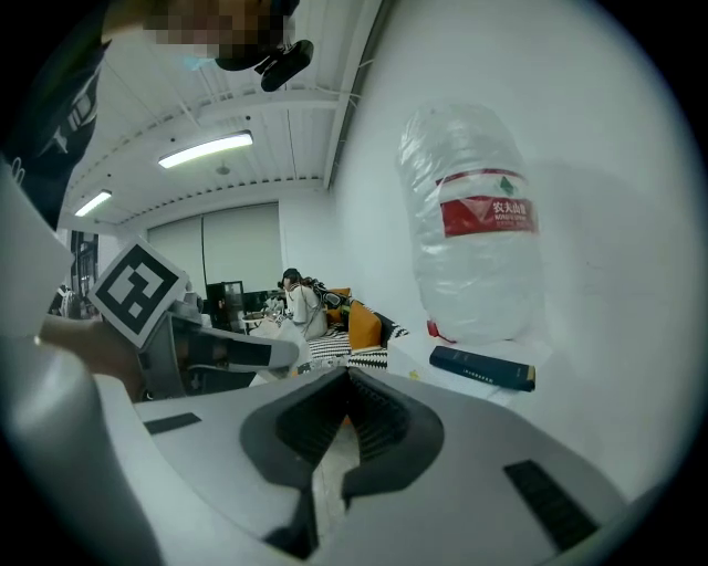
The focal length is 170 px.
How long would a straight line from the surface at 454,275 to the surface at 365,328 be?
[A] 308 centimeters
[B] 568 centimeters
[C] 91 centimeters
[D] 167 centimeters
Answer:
C
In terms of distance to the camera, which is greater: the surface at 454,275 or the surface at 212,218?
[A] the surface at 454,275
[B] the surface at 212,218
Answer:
B
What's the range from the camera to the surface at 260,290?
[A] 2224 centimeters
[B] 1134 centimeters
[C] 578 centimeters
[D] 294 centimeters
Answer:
D
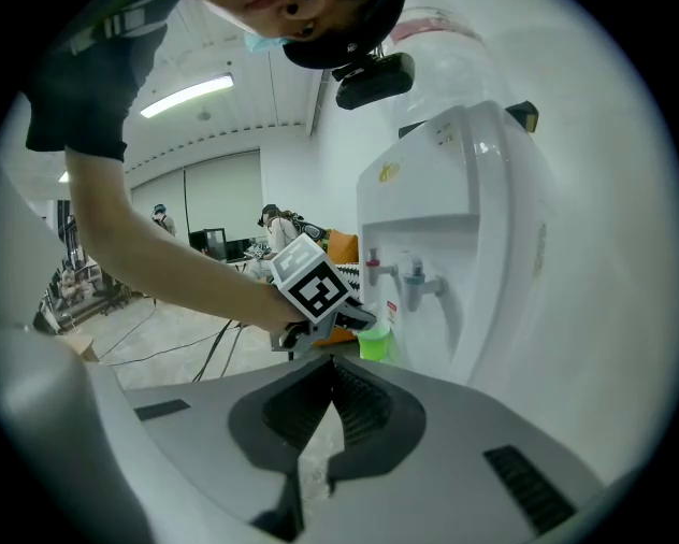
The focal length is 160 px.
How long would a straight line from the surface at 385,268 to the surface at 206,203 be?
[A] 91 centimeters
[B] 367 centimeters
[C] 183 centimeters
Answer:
B
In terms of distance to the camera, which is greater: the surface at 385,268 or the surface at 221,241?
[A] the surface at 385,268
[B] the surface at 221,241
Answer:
B
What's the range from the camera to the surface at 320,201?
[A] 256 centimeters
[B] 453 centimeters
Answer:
A
